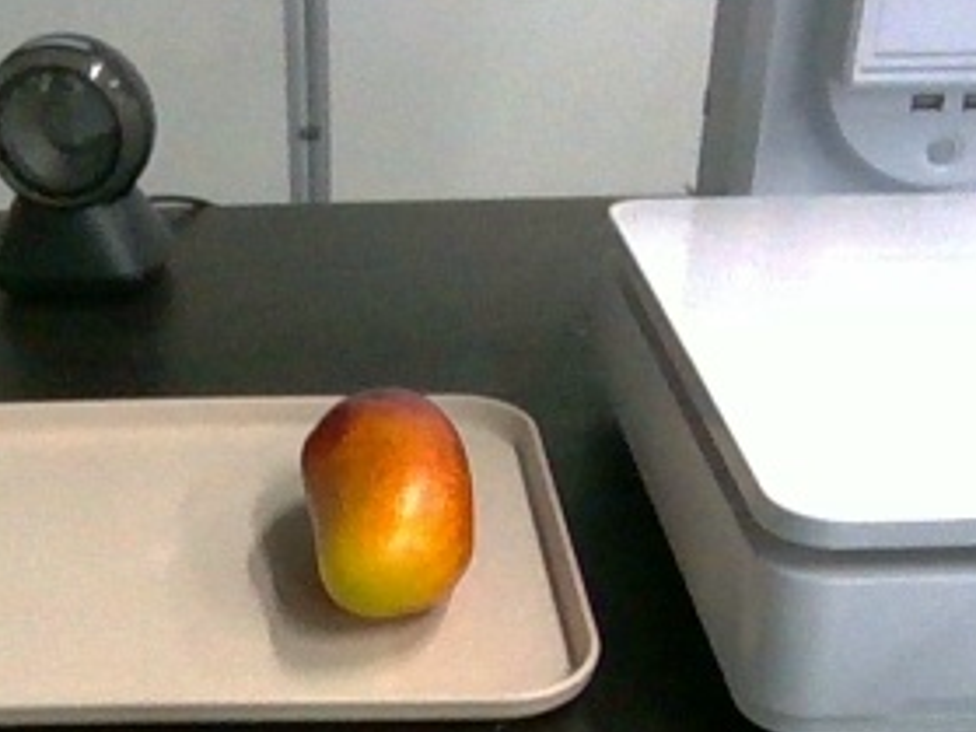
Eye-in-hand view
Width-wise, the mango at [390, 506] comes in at 6 cm.
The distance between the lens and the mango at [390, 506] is 47 cm.
